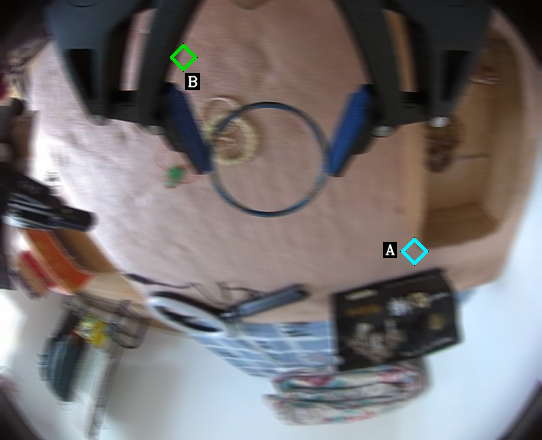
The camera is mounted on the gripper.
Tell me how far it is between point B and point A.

I get 0.40m.

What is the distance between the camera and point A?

I'd estimate 0.27m.

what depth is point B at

Its depth is about 0.15m.

